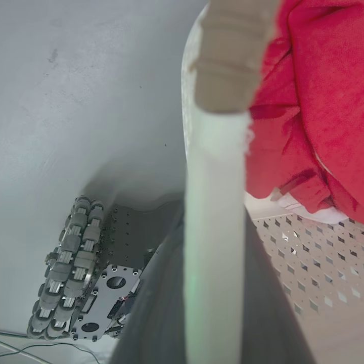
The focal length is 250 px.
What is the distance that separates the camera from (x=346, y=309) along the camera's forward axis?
16.7cm

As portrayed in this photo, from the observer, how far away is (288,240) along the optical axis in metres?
0.222

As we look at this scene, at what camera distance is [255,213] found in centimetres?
24.1

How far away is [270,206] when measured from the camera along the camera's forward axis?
239mm

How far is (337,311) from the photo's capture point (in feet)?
0.546

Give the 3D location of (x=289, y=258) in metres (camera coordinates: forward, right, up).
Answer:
(0.207, 0.094, -0.067)

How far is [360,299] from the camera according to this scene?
17.1cm

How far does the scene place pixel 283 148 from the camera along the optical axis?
0.622 feet

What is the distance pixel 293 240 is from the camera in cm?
22.1

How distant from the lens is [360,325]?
156 millimetres

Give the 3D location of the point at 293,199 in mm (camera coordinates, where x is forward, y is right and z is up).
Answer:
(212, 100, -16)
